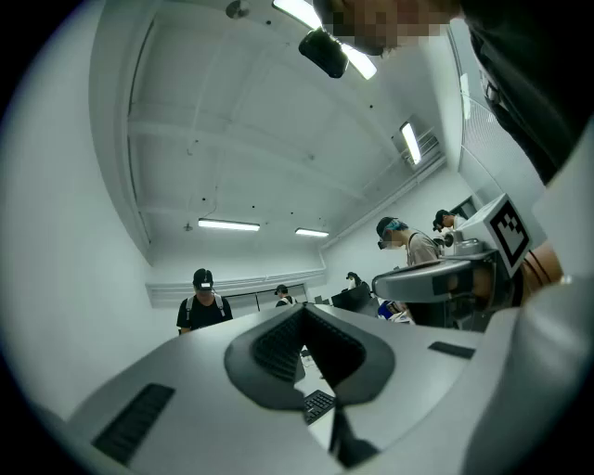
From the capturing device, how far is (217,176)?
7.177 feet

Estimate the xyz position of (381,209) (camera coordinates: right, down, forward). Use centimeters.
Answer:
(239.1, -74.6, 357.6)

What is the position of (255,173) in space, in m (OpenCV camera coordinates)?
(-0.771, -1.156, 2.398)

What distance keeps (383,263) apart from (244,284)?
12.150 ft

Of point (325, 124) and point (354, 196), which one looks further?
point (354, 196)

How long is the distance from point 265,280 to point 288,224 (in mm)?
1682

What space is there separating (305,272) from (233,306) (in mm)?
2334

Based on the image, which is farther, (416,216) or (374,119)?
(416,216)

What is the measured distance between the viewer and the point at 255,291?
3.478 m

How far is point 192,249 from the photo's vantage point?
2.958 metres

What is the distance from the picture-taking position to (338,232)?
4.494 meters

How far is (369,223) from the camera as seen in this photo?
12.803 ft

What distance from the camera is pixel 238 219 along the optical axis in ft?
10.531

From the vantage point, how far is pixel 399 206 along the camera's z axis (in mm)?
3257

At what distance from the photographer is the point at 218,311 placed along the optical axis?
41.48 inches

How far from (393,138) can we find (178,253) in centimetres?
552.9

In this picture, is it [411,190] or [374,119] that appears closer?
[374,119]
